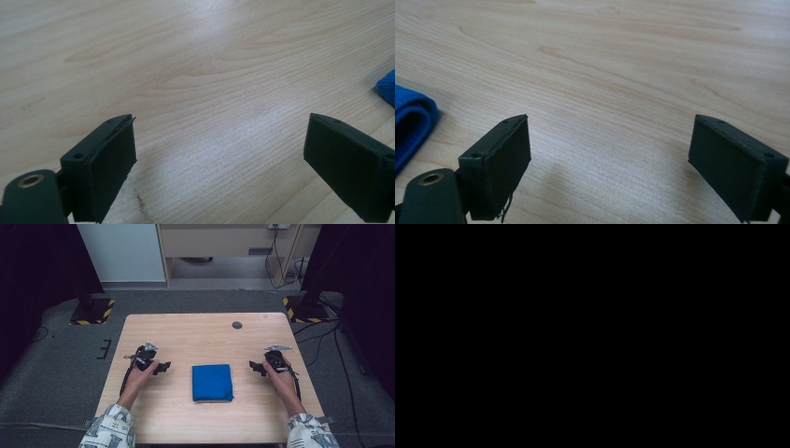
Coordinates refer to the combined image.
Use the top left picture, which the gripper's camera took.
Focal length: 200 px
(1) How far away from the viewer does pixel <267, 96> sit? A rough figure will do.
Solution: 14 centimeters
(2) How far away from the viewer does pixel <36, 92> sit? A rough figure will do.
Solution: 14 centimeters
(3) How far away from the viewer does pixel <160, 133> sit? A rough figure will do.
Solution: 13 centimeters
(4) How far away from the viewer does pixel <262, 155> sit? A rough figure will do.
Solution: 12 centimeters
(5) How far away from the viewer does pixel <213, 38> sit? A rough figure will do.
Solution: 17 centimeters
